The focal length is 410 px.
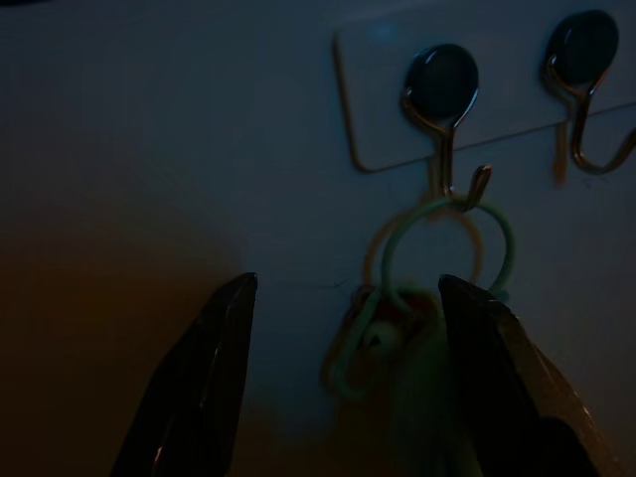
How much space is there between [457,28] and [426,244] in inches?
2.33

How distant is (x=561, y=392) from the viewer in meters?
0.068

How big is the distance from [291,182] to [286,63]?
30 mm

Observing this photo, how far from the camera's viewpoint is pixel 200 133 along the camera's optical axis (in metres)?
0.103

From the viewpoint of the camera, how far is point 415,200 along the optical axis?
0.385ft

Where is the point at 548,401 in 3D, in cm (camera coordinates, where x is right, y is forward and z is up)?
(3.7, 6.6, -2.7)

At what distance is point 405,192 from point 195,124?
6.0 cm

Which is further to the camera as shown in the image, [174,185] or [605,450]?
[174,185]

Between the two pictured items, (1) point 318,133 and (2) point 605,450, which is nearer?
(2) point 605,450

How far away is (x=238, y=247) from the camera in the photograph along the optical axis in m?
0.112

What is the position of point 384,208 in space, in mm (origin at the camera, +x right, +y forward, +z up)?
(18, 116, 8)

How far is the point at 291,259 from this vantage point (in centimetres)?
11.6

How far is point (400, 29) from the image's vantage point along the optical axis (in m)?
0.103

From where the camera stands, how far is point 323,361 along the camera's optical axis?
0.400 feet

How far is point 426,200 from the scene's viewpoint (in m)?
0.118

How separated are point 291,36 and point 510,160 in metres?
0.072

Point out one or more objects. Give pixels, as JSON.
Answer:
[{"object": "ring", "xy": [447, 247]}]
